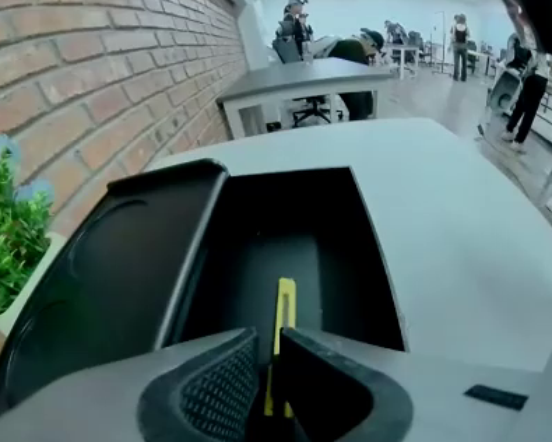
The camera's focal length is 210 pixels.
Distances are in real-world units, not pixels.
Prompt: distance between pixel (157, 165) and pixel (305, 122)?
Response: roughly 261.5 centimetres

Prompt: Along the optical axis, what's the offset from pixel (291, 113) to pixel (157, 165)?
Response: Roughly -218.8 centimetres.

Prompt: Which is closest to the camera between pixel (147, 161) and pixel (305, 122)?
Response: Pixel (147, 161) is in front.

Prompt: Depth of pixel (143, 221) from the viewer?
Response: About 15.0 centimetres.

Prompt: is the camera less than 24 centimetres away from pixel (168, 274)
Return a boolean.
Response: true

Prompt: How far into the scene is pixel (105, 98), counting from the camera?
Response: It's 30.4 centimetres away.

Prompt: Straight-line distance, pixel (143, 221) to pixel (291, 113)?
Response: I'd say 285.6 centimetres.

